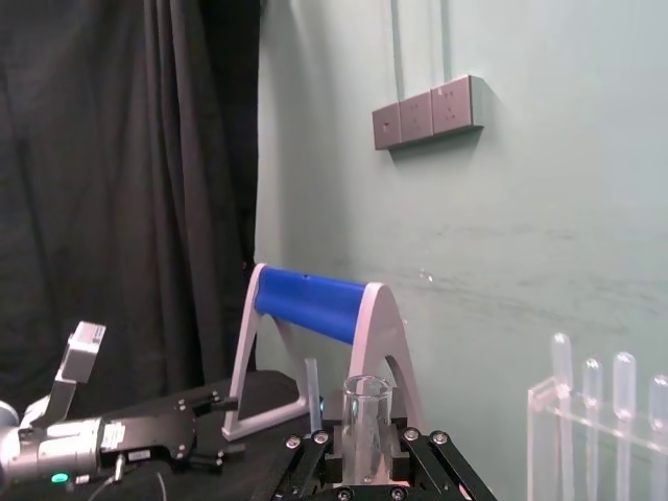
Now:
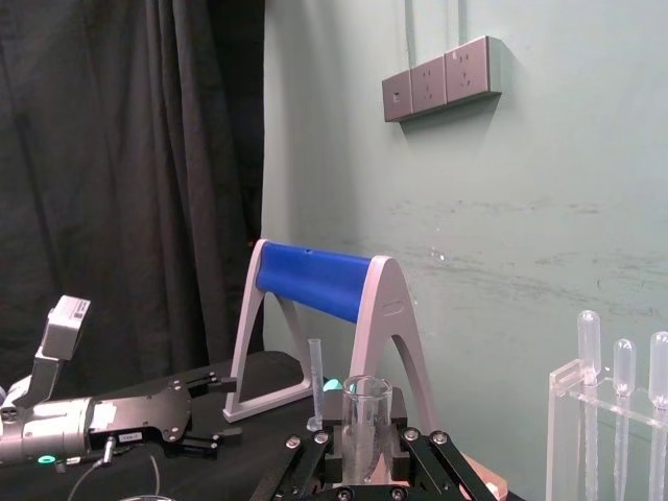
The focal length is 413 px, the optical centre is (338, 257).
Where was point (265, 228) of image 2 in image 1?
[258, 248]
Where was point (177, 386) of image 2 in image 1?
[182, 406]
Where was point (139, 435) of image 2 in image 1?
[147, 453]
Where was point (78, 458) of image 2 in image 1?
[87, 477]
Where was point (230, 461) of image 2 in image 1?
[232, 478]
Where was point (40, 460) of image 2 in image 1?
[53, 479]
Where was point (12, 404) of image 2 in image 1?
[29, 425]
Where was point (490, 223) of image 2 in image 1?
[475, 247]
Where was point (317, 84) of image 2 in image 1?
[310, 111]
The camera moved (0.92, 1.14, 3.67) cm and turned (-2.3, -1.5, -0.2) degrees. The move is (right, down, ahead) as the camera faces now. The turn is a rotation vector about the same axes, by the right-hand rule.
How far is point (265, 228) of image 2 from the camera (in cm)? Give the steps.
Same point in image 1: (258, 248)
Lens distortion: small
Corrected for the turn = (258, 248) rotated by (2.3, 1.5, 0.2) degrees = (269, 231)
Parallax in x = 269 - 265 = 4 px, too small to triangulate
Estimated depth ≈ 153.7 cm
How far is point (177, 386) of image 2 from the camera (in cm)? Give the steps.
Same point in image 1: (182, 406)
Lens distortion: small
Corrected for the turn = (182, 406) rotated by (2.3, 1.5, 0.2) degrees = (196, 386)
Parallax in x = 196 - 177 = 19 px
Pixels from centre = 196 - 338 = -142 px
Depth = (focal length × move right - pixels from centre × move ahead) / parallax = (413 × 0.92 - (-142) × 3.67) / 19 = (379.96 - (-521.14)) / 19 = 901.1 / 19 = 47.4 cm
